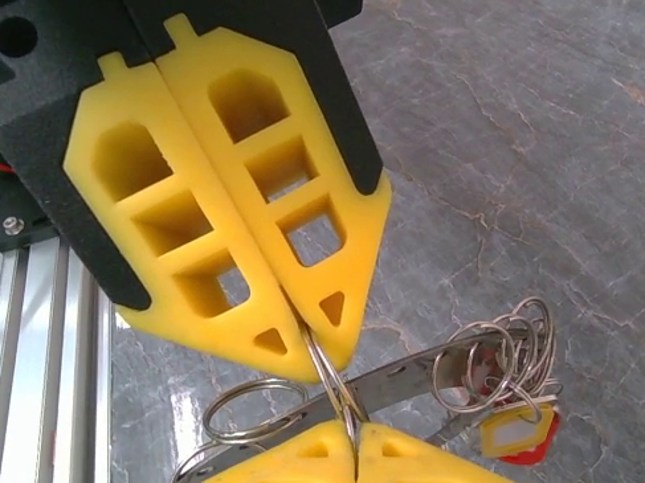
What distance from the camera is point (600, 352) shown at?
258 mm

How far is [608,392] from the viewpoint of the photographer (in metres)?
0.245

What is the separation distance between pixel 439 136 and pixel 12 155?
32.7 cm

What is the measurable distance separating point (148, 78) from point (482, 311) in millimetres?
243

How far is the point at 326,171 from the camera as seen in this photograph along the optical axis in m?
0.090

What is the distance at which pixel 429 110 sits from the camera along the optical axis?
15.48 inches

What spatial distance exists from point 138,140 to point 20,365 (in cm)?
29.8

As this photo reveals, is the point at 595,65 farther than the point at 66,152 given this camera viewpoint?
Yes

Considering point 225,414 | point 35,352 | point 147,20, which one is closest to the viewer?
point 147,20

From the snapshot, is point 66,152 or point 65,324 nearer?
point 66,152

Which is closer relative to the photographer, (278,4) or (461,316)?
(278,4)

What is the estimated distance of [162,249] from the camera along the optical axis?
0.090 m

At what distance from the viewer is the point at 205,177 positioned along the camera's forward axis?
0.085 metres

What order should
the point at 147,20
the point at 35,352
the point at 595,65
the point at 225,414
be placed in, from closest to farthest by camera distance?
the point at 147,20
the point at 225,414
the point at 35,352
the point at 595,65

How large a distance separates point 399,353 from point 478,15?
0.333 meters

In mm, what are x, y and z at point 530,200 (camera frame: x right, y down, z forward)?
(134, -26, 325)

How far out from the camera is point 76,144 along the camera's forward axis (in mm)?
82

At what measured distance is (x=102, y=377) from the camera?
0.308 metres

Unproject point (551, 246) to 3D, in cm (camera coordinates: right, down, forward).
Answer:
(13.8, 0.3, 30.1)

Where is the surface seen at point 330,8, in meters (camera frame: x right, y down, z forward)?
(0.002, -0.058, 0.131)

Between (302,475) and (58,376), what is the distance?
293mm

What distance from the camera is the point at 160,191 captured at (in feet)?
0.277

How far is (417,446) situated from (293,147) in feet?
0.174
